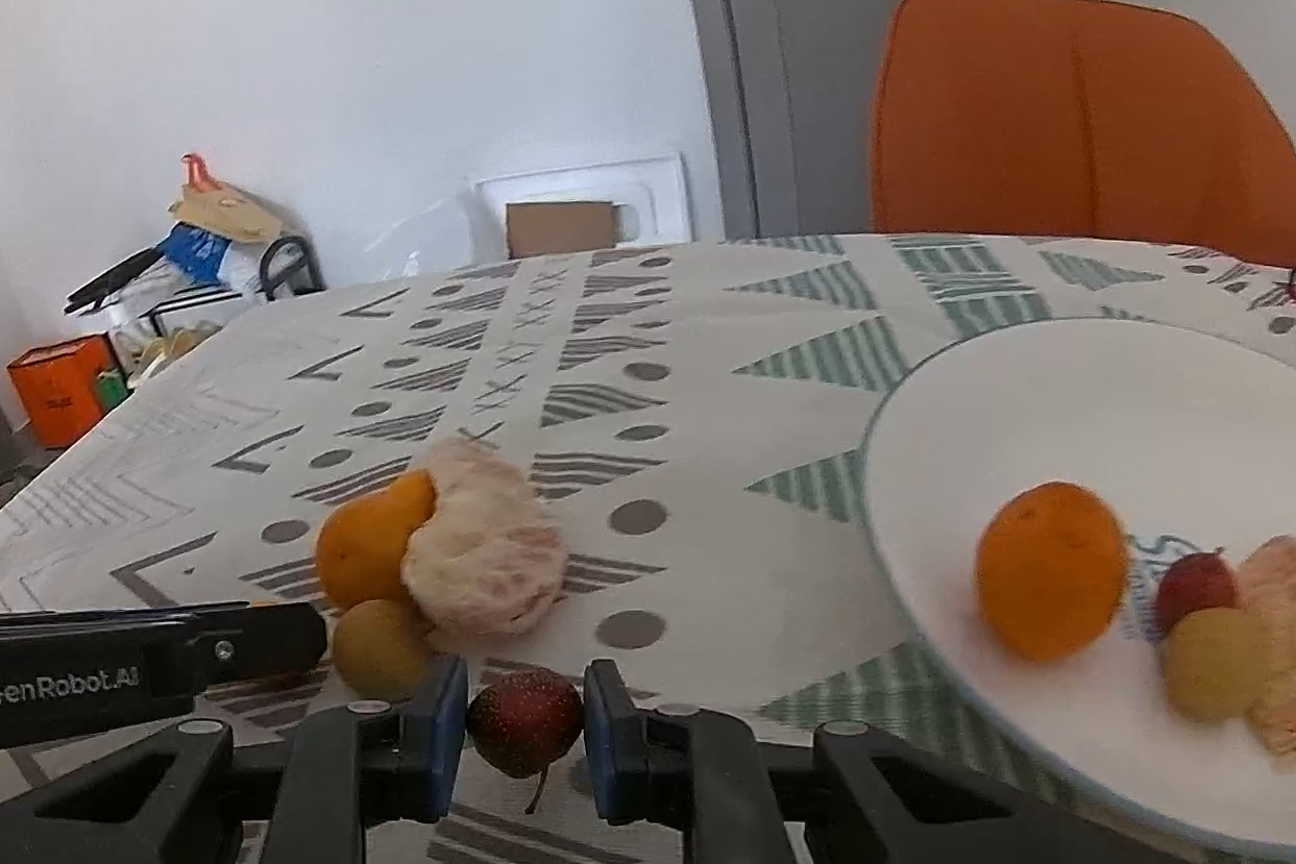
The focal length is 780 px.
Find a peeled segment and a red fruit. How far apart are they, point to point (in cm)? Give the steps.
Peeled segment: at (483, 569), depth ≈ 19.9 cm
Red fruit: at (1195, 583), depth ≈ 13.8 cm
Offset in the image plane ≈ 17.5 cm
Depth offset = 19.9 - 13.8 = 6.1 cm
Total distance = √(offset in the image plane² + depth offset²) = √(17.5² + 6.1²) = 18.5 cm
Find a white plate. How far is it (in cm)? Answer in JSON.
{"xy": [1044, 390], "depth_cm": 21.1}
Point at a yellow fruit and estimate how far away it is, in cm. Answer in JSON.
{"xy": [378, 648], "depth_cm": 19.5}
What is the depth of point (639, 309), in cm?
37.0
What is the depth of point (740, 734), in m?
0.090
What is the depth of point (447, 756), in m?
0.099
